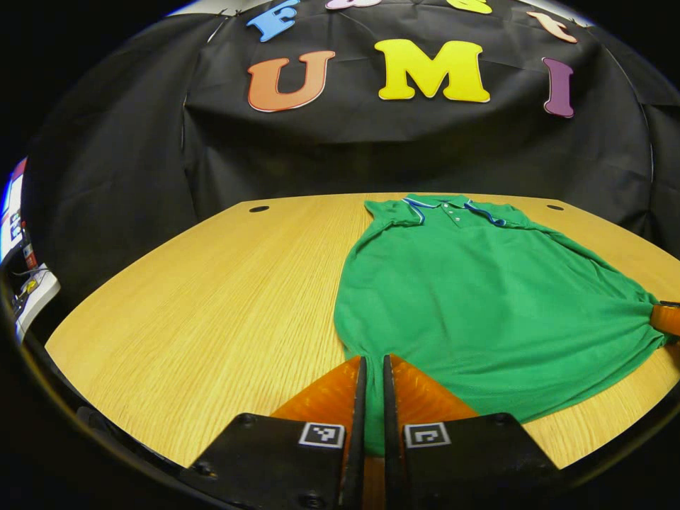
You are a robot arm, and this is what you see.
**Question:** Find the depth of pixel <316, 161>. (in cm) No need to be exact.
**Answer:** That's 62 cm.

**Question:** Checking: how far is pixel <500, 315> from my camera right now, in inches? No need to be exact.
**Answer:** Around 6 in.

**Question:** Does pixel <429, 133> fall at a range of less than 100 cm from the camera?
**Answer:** yes

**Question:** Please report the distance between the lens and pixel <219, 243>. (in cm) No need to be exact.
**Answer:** Depth: 35 cm.

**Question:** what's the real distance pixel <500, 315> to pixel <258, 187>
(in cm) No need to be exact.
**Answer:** ~73 cm

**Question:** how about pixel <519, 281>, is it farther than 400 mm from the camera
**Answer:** no

